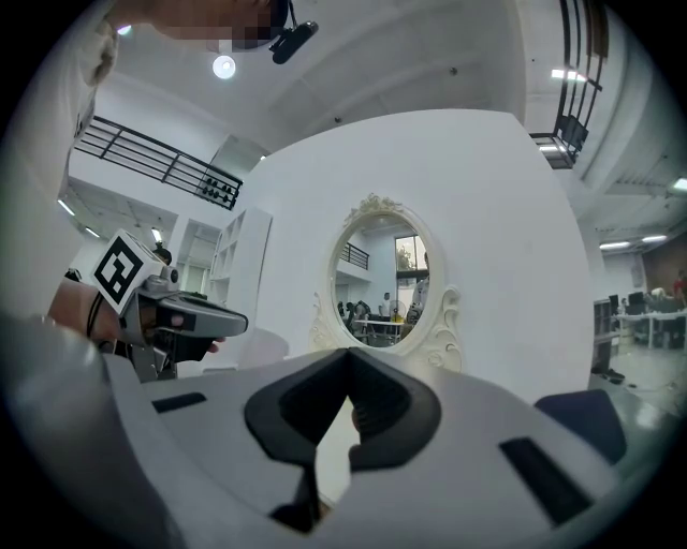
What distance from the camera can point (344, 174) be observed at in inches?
35.30

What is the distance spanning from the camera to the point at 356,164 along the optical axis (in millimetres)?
851

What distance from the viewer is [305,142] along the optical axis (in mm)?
1433

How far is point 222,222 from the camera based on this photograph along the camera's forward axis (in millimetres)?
2389

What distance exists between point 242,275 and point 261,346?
0.55m

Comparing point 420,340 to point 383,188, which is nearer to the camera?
point 420,340

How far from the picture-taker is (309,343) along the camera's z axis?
0.76 meters

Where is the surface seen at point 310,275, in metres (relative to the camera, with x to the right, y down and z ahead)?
(-0.193, 0.017, 0.867)

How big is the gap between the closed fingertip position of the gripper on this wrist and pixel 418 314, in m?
0.49

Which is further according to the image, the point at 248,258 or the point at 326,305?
the point at 248,258

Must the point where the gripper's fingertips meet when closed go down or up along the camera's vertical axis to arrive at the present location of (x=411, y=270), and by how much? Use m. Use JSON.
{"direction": "up", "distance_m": 0.058}

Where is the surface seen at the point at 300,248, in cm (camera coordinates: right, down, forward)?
(-28.6, -14.7, 97.6)

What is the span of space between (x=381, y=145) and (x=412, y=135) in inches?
7.21

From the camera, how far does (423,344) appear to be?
46.5 centimetres

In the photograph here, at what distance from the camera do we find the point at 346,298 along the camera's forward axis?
72.4 cm

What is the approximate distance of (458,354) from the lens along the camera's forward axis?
39.8cm

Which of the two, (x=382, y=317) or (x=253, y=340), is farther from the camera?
(x=253, y=340)

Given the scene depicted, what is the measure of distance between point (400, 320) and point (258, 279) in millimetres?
1134

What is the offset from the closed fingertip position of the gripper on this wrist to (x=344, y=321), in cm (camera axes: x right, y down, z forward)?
(-0.3, 16.5, 59.4)

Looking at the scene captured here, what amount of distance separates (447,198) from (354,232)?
41.8 centimetres

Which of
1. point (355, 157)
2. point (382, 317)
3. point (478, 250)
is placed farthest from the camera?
point (355, 157)

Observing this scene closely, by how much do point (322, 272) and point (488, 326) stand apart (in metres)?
0.70

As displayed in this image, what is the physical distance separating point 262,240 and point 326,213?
718 millimetres

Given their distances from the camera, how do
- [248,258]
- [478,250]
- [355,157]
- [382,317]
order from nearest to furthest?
[478,250] → [382,317] → [355,157] → [248,258]

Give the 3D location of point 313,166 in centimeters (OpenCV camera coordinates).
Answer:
(-25.6, -83.5, 114.4)

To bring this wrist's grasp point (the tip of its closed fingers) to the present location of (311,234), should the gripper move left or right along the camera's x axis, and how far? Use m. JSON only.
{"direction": "left", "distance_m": 0.198}

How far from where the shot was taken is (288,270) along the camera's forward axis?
1000mm
